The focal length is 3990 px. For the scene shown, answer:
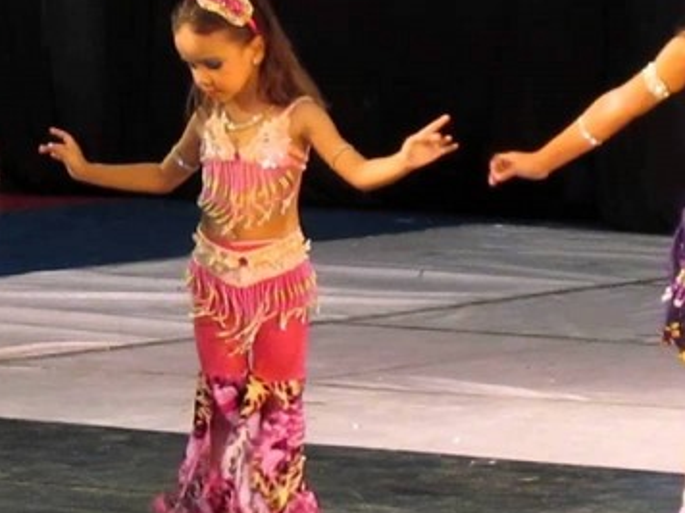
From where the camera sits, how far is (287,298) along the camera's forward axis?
8.51 meters

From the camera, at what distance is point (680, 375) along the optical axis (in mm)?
12749

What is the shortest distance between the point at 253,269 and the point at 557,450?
2.39m

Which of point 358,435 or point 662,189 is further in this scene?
point 662,189

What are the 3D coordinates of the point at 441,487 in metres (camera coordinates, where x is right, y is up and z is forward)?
(0.25, -0.57, 9.90)

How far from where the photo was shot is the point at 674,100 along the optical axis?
18205mm

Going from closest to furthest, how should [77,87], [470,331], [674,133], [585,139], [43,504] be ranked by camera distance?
[585,139] < [43,504] < [470,331] < [674,133] < [77,87]

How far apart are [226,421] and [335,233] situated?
10569 mm

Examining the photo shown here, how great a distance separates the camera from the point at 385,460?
10.5 metres

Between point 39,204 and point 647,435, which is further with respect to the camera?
point 39,204

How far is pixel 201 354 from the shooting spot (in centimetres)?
861

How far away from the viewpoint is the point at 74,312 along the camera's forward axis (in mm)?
14853

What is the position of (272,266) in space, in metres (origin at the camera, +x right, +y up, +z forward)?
(-0.15, -0.02, 8.52)

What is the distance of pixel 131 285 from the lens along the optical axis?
16.0 meters

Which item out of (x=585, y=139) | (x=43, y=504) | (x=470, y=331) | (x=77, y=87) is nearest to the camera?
(x=585, y=139)

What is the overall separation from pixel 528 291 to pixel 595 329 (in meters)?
1.60

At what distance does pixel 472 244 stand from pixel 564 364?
521cm

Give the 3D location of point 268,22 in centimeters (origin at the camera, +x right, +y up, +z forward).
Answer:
(-16, 51, 861)

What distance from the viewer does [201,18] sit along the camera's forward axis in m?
8.56

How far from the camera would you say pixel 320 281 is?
642 inches

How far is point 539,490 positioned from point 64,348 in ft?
13.1

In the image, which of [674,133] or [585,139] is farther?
[674,133]

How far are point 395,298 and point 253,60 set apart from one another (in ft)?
22.9
